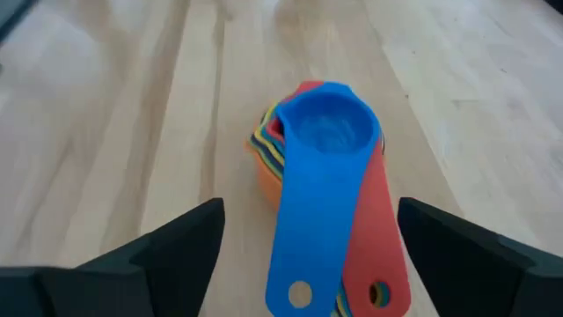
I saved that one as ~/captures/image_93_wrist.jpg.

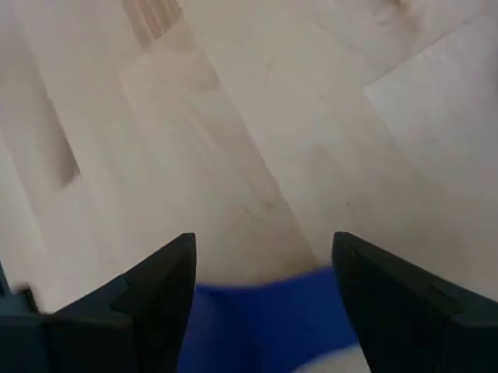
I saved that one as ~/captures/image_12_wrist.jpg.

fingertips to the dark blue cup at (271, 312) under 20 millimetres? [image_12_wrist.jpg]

Nope

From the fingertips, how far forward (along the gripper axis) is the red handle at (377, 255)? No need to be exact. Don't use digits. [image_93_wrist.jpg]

Six millimetres

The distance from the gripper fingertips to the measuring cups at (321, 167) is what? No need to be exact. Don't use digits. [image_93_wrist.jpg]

Thirty-four millimetres

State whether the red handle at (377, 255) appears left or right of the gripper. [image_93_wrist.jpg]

Right

